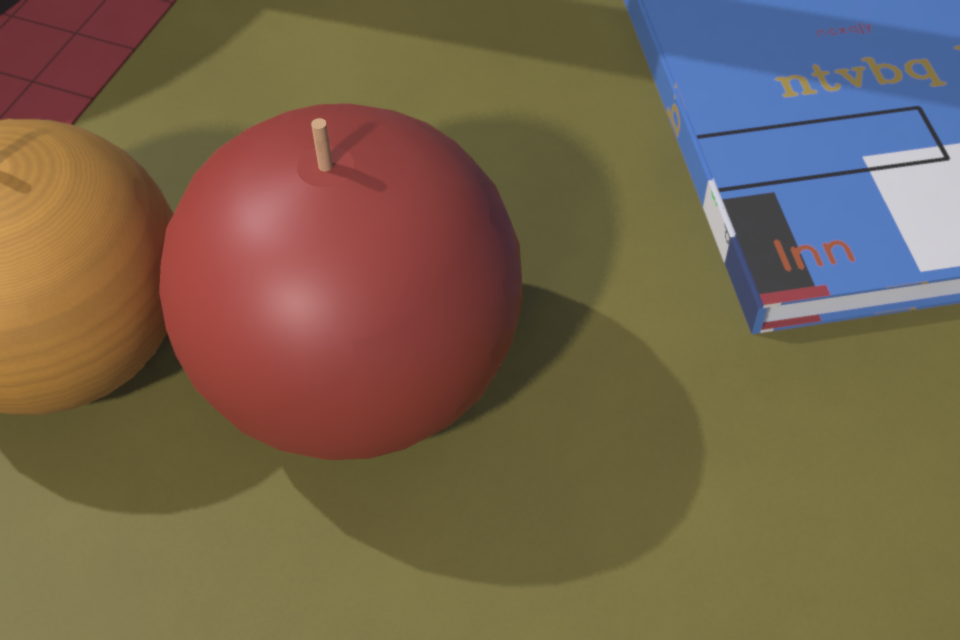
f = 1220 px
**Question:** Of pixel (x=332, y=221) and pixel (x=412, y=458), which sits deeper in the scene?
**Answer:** pixel (x=412, y=458)

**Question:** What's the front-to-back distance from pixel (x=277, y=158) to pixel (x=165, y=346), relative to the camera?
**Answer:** about 5.4 centimetres

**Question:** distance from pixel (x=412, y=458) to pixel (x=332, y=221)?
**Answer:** about 6.5 centimetres

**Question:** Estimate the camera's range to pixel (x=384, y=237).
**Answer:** about 20.8 centimetres

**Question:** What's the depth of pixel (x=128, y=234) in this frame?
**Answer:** about 23.2 centimetres

